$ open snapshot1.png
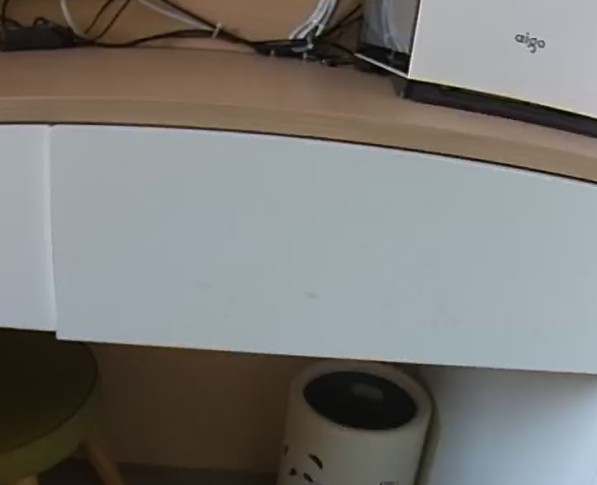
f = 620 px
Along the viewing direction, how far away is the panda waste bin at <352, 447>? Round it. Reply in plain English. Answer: The panda waste bin at <352, 447> is at a depth of 90 cm.
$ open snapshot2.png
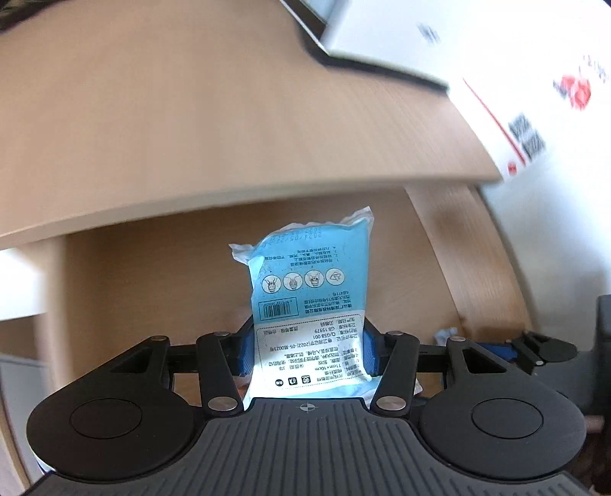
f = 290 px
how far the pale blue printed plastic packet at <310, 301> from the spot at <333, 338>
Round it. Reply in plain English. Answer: The estimated distance from the spot at <333, 338> to the pale blue printed plastic packet at <310, 301> is 2 cm.
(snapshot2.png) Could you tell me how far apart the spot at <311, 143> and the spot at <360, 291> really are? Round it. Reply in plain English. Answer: The actual distance between the spot at <311, 143> and the spot at <360, 291> is close to 10 cm.
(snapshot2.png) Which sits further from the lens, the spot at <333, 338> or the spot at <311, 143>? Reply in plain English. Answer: When the spot at <311, 143> and the spot at <333, 338> are compared by camera distance, the farther is the spot at <311, 143>.
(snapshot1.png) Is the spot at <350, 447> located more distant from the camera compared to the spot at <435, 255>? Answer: yes
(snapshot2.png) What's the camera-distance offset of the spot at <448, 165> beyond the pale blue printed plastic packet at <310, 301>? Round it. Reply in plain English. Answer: The additional distance from the camera to the spot at <448, 165>, beyond the pale blue printed plastic packet at <310, 301>, is 10 cm.
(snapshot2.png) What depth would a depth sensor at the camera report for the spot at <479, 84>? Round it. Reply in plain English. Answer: The distance from the camera to the spot at <479, 84> is 25 cm.
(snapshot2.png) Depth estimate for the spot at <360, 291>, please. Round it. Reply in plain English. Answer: Looking through the camera, the spot at <360, 291> is about 12 cm away.
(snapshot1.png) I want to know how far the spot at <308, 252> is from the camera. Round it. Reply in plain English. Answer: The distance from the camera to the spot at <308, 252> is 44 cm.
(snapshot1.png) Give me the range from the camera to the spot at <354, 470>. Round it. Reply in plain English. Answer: The distance between the lens and the spot at <354, 470> is 91 cm.
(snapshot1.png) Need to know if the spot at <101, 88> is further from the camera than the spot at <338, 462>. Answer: no
